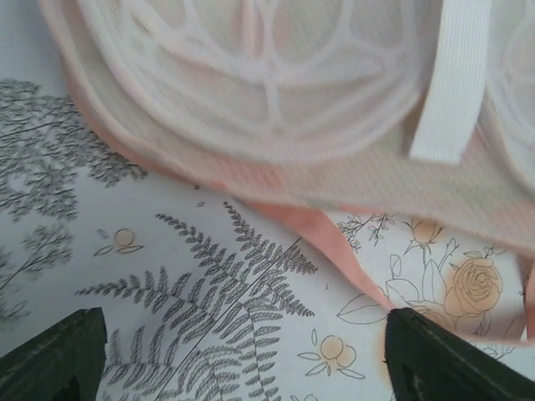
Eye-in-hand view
- fingertip-to-laundry bag seen at (338, 105) lateral offset (m): right: 0.040
- the laundry bag seen at (338, 105) forward offset from the fingertips along the tool axis (m): 0.088
- the laundry bag seen at (338, 105) above/below tool axis (wrist cam) (m): up: 0.041
